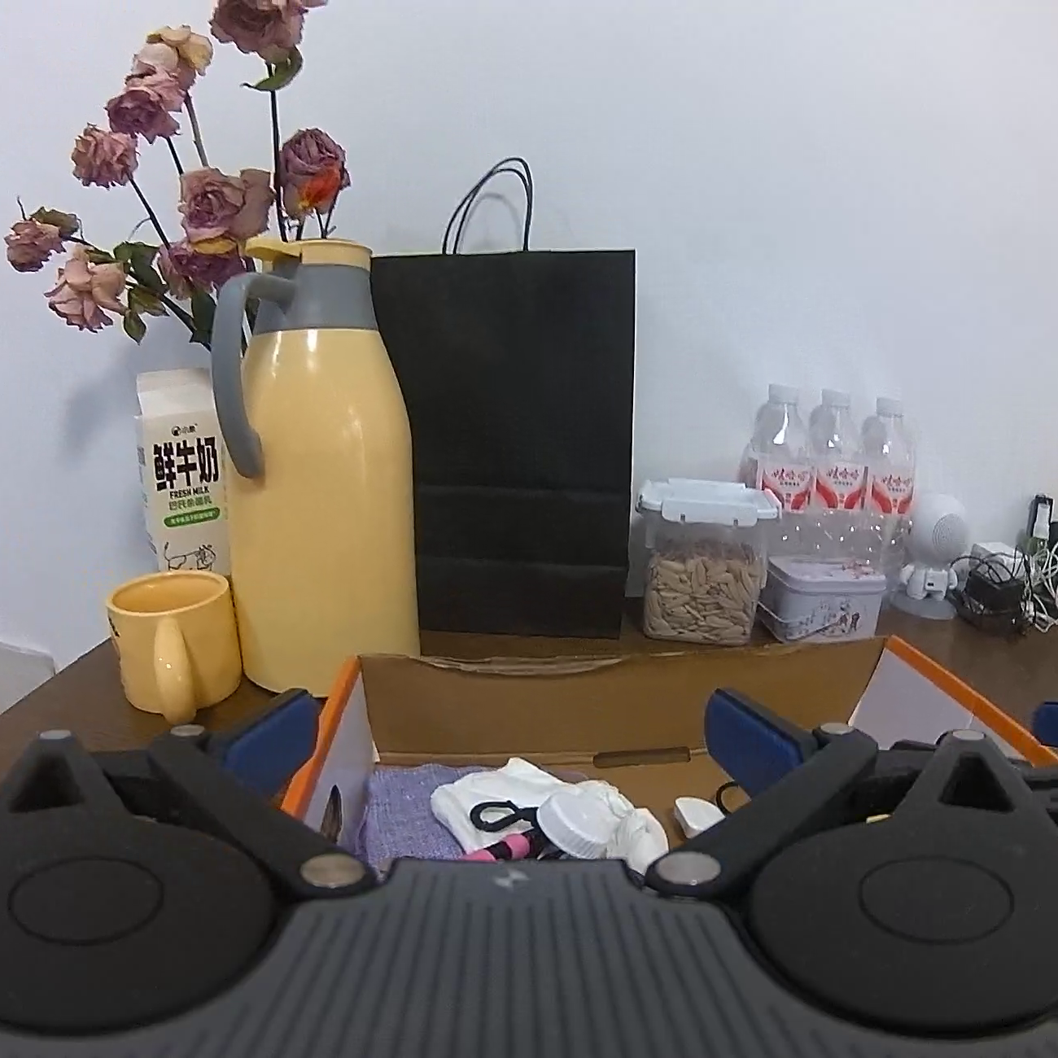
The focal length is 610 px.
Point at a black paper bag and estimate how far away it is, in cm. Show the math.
Pixel: (509, 351)
Endpoints: (503, 253), (503, 631)
Size in the image = 631 - 253 = 378 px
Real size ≈ 32.6 cm
Distance = focal length * real size / size in the image = 610 * 32.6 / 378 = 52.6 cm
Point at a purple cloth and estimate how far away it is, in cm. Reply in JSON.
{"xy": [396, 828], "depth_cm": 24.9}
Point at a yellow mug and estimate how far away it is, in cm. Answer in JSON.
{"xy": [175, 640], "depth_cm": 33.3}
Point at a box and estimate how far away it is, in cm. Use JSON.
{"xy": [180, 449], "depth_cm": 45.6}
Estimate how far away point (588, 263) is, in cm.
45.2
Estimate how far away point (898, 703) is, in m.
0.308
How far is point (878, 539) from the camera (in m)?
0.553
